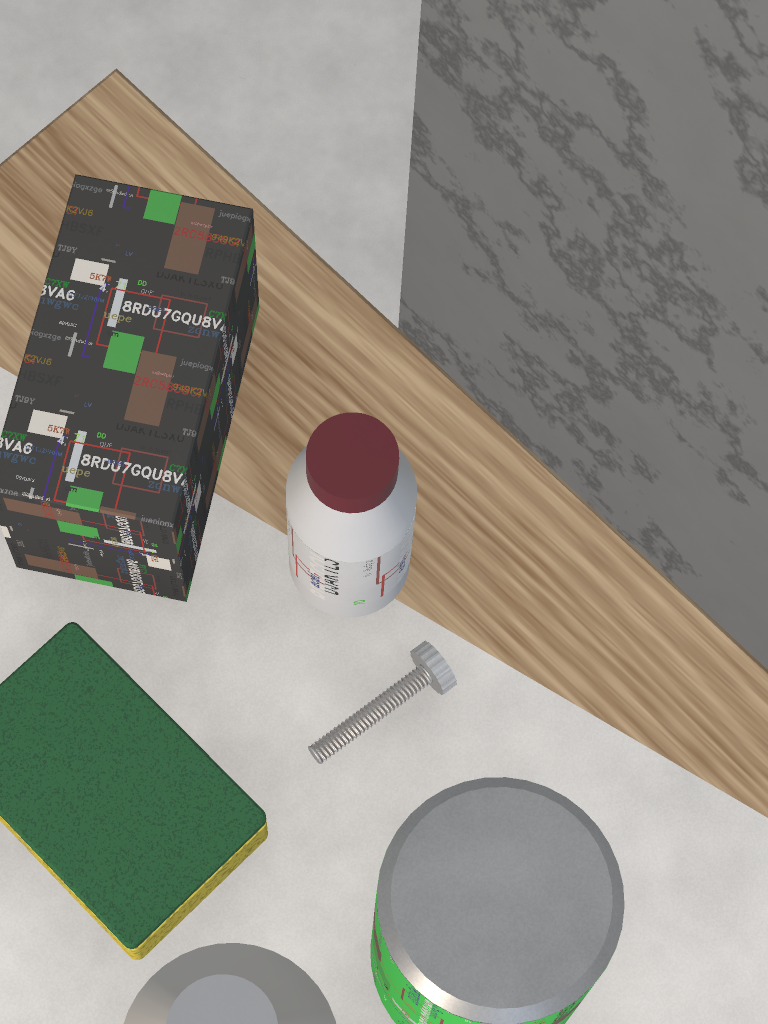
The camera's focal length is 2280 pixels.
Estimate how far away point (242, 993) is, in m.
0.608
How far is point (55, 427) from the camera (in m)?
0.755
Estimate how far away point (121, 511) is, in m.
0.746
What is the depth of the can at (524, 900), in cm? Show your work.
Actual size ~ 7.4 cm
Edges: (376, 900), (623, 900)
Size in the image = 623 - 376 = 247 px
Distance from the camera = focal length * actual size / size in the image = 2280 * 7.4 / 247 = 68.3 cm
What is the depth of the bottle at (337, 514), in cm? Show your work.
Actual size ~ 4.2 cm
Edges: (287, 514), (414, 514)
Size in the image = 414 - 287 = 127 px
Distance from the camera = focal length * actual size / size in the image = 2280 * 4.2 / 127 = 75.4 cm
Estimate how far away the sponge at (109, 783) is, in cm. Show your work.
Actual size ~ 6.4 cm
Edges: (34, 856), (174, 722)
Size in the image = sqrt((174 - 34)**2 + (856 - 722)**2) = 194 px
Distance from the camera = focal length * actual size / size in the image = 2280 * 6.4 / 194 = 75.2 cm
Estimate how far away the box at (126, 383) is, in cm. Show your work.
Actual size ~ 14.2 cm
Edges: (78, 579), (174, 193)
Size in the image = sqrt((174 - 78)**2 + (579 - 193)**2) = 398 px
Distance from the camera = focal length * actual size / size in the image = 2280 * 14.2 / 398 = 81.3 cm
